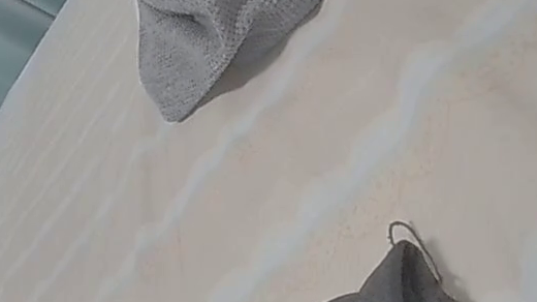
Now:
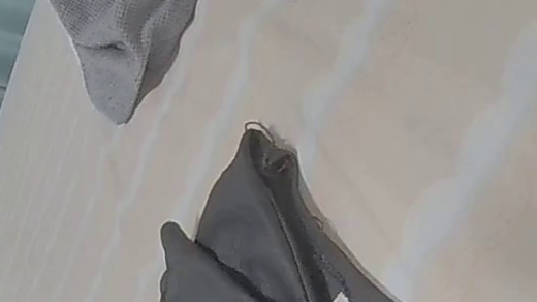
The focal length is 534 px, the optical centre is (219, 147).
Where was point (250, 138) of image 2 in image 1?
[402, 260]
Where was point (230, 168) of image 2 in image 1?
[357, 301]
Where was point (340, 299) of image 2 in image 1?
out of view
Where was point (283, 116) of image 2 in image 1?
[470, 239]
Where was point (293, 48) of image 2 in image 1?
[515, 126]
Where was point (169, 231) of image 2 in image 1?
out of view
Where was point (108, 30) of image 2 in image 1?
out of view
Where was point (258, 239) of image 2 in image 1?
out of view
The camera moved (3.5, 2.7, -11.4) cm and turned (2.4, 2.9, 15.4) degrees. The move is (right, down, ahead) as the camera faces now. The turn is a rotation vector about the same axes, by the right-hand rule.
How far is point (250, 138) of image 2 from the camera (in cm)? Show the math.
In image 1: (402, 260)
Lens distortion: too large to triangulate
Depth ≈ 25.4 cm
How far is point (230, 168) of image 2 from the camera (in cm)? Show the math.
In image 1: (357, 301)
Lens distortion: too large to triangulate
Depth ≈ 25.3 cm
